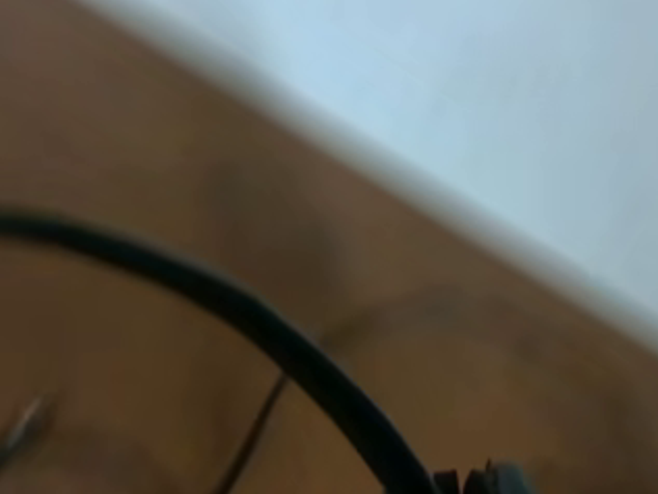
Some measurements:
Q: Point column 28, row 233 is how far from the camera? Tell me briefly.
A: Around 18.3 inches.
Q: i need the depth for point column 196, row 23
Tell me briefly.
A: 22.2 inches from the camera.
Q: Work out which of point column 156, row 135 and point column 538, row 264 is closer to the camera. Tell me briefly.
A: The nearer one is point column 156, row 135.
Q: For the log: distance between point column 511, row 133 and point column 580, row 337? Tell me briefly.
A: Looks like 8.4 inches.
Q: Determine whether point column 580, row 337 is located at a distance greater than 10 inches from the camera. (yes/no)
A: yes
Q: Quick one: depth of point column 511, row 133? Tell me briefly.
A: It's roughly 20.8 inches from the lens.
